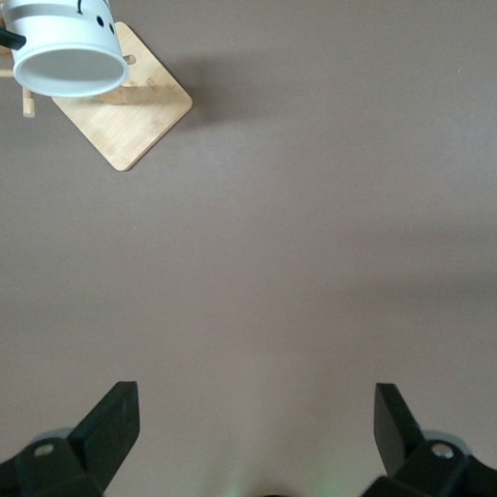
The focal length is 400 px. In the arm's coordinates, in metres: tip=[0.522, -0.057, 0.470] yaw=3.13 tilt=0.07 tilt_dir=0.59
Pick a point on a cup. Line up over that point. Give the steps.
Cup: at (67, 52)
Going straight down, the gripper lands at: (293, 253)
Error right in the picture ~ -0.173 m
Error up in the picture ~ 0.208 m
Picture right, in the arm's axes = (cos(yaw), sin(yaw)) = (cos(3.13), sin(3.13)) = (-1.000, 0.012)
Picture up, in the arm's axes = (-sin(yaw), cos(yaw)) = (-0.012, -1.000)
Move = error right * picture right + error up * picture up = -0.173 * (-1.000, 0.012) + 0.208 * (-0.012, -1.000) = (0.171, -0.210) m
Target = tip + move = (0.522, -0.057) + (0.171, -0.210) = (0.693, -0.267) m
Length of the move = sqrt(0.171**2 + (-0.210)**2) = 0.271 m
Lined up already (within 0.02 m)? 0.271 >= 0.02, so no
